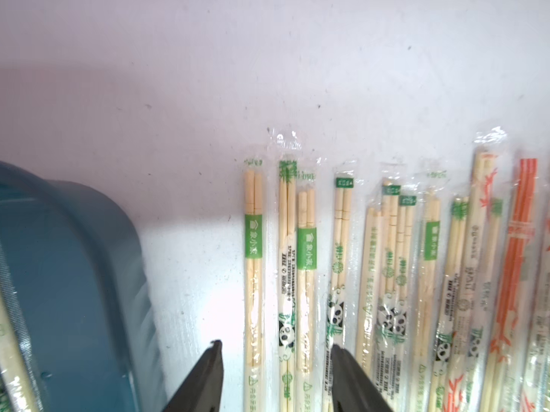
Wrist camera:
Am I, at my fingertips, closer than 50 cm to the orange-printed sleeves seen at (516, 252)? yep
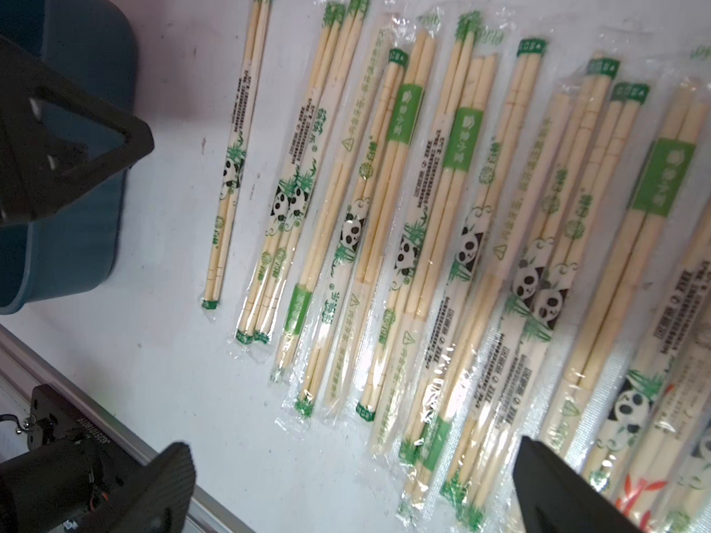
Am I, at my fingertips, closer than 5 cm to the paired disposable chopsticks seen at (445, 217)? nope
